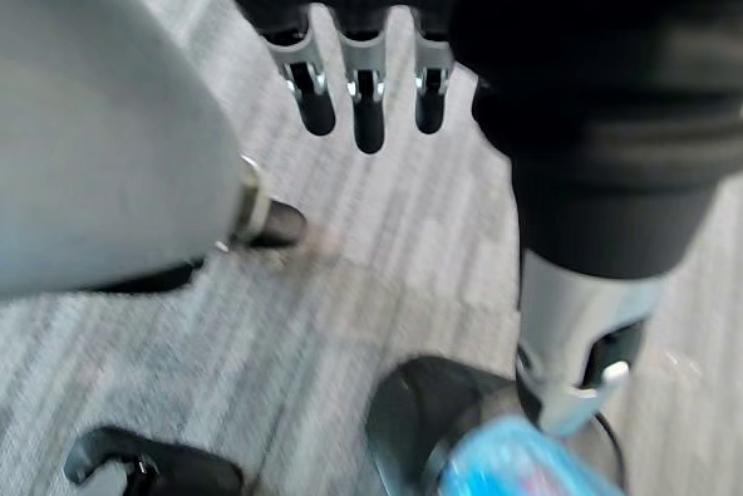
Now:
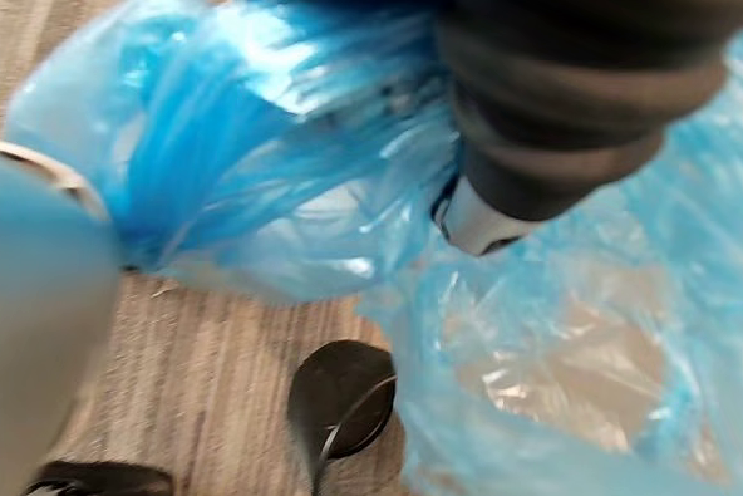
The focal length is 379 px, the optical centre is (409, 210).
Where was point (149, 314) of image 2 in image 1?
[249, 294]
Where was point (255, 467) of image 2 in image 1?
[327, 482]
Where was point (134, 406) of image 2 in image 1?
[220, 388]
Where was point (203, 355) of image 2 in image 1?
[292, 346]
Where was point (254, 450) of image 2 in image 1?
[328, 461]
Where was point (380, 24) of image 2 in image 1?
moved
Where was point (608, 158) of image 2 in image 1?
on the gripper
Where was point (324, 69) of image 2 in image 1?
moved
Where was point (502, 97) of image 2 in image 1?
on the gripper
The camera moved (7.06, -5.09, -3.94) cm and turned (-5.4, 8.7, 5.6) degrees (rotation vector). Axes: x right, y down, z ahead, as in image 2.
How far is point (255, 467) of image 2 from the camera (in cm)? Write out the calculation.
In image 1: (327, 482)
Lens distortion: small
Corrected for the turn = (327, 482) rotated by (5.4, -8.7, -5.6) degrees = (297, 449)
Disparity in x = 297 - 255 = 42 px
Pixels from centre = 297 - 409 = -112 px
Depth = (focal length * move right - pixels from centre * move ahead) / disparity = (379 * 7.06 - (-112) * (-3.94)) / 42 = (2675.74 - 441.28) / 42 = 2234.46 / 42 = 53.2 cm
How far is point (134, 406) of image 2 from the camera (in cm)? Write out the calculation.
In image 1: (220, 388)
Lens distortion: small
Corrected for the turn = (220, 388) rotated by (5.4, -8.7, -5.6) degrees = (170, 380)
Disparity in x = 170 - 134 = 36 px
Pixels from centre = 170 - 409 = -239 px
Depth = (focal length * move right - pixels from centre * move ahead) / disparity = (379 * 7.06 - (-239) * (-3.94)) / 36 = (2675.74 - 941.66) / 36 = 1734.08 / 36 = 48.2 cm
